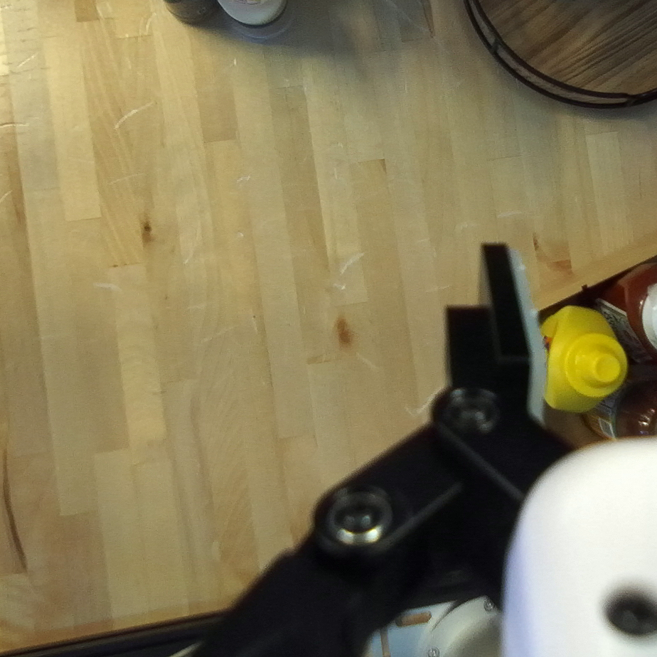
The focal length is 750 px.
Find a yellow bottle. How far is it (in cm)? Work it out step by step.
Position in the image: (585, 375)
Edges: (582, 307), (587, 410)
Size in the image = √((587 − 582)² + (410 − 307)²) = 103 px
Actual size ≈ 6.8 cm
Distance = focal length × actual size / size in the image = 750 × 6.8 / 103 = 49.5 cm
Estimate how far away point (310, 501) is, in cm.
58.5
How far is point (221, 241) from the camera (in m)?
0.591
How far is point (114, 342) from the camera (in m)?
0.580
